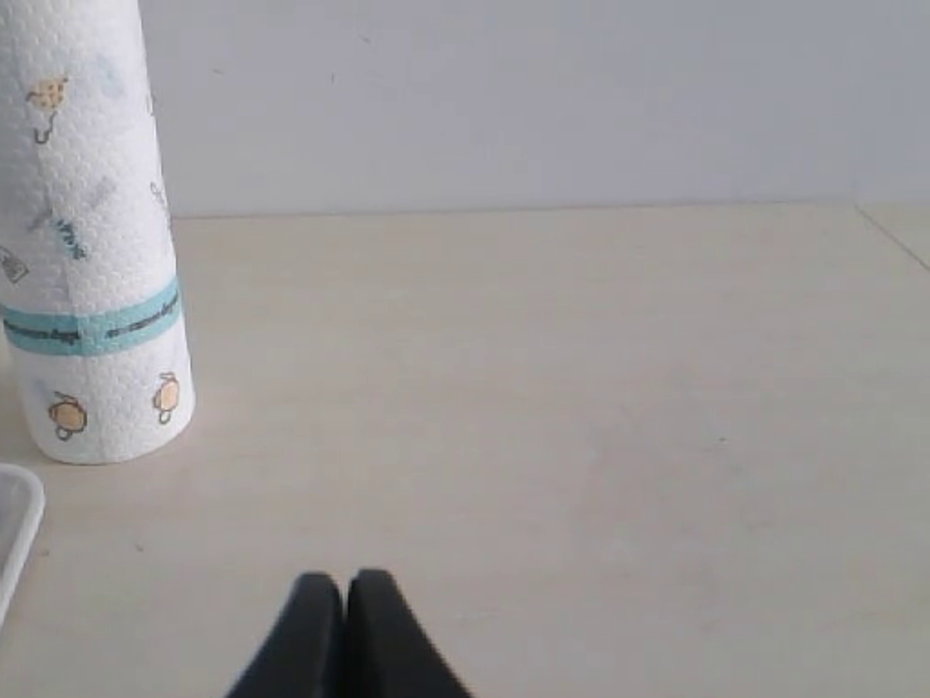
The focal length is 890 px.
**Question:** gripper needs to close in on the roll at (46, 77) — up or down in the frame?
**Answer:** up

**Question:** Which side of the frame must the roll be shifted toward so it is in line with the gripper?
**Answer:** right

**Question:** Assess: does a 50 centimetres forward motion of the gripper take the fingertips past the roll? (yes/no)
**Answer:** yes

